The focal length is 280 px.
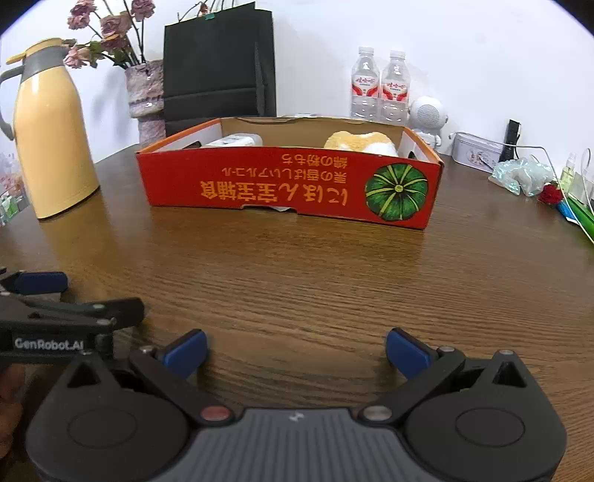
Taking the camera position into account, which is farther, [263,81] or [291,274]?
[263,81]

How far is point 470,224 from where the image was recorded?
0.27m

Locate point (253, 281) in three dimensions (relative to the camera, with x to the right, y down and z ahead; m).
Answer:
(-0.033, 0.011, 0.197)

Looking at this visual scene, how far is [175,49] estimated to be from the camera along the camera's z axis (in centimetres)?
43.4

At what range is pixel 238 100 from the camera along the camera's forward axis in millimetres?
486

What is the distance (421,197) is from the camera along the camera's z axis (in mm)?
230

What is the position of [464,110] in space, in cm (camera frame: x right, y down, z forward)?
(37.6, -35.4, 46.9)

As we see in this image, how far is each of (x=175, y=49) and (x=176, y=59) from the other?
0.092ft

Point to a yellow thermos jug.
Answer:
(51, 129)

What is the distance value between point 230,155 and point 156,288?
0.14 meters

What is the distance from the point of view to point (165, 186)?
278 mm

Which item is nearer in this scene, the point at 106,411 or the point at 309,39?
the point at 106,411

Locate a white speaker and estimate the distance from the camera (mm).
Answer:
(426, 115), 452 mm

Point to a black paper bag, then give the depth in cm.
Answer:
(219, 62), 44.3 cm

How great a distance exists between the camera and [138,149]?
60.2cm

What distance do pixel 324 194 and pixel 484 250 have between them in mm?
172

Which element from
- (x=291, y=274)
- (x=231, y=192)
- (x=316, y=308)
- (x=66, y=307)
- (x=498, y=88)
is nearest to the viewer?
(x=66, y=307)

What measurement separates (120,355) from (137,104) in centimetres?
66.0

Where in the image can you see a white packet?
(233, 141)

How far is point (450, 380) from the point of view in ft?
0.24

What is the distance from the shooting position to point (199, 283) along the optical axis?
19.5 cm
